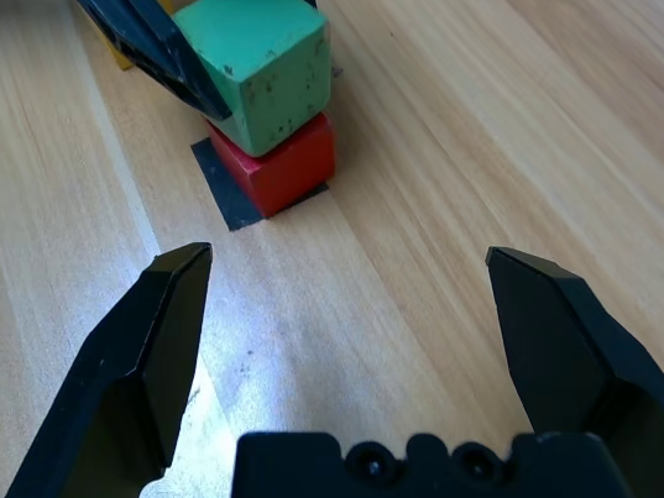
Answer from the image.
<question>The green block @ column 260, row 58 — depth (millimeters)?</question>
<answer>154 mm</answer>
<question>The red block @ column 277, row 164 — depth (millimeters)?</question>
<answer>193 mm</answer>
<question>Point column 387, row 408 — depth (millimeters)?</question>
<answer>184 mm</answer>
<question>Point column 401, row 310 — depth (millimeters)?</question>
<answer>199 mm</answer>
